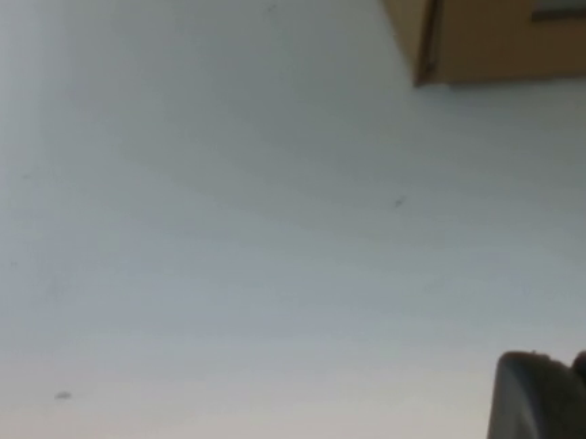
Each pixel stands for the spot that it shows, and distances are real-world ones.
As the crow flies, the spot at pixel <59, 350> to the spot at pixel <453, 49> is 0.25 meters.
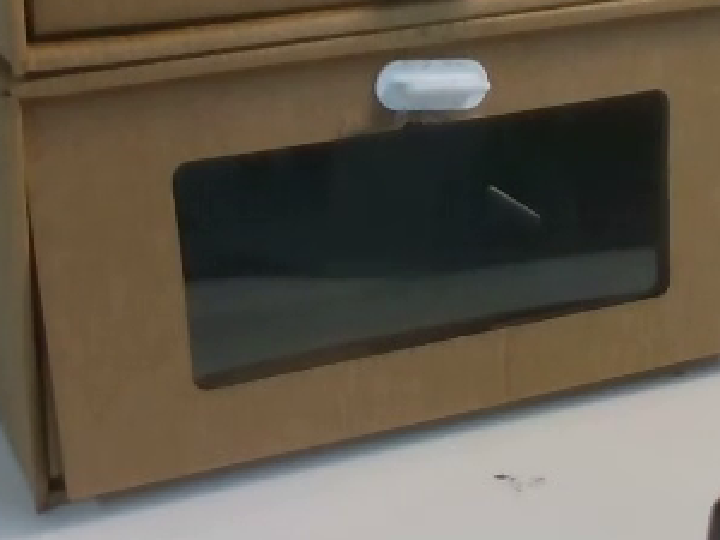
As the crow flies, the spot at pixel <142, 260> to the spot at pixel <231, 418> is 0.06 meters.
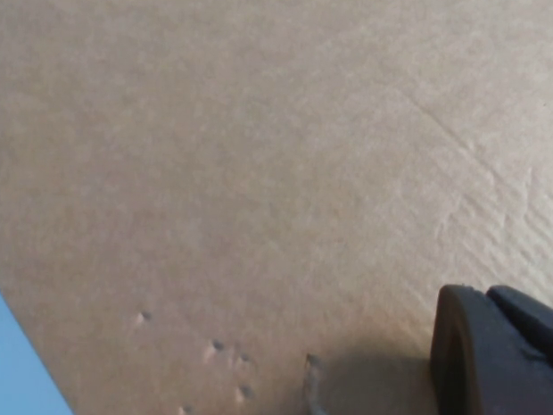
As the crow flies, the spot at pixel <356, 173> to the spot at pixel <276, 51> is 0.05 meters.
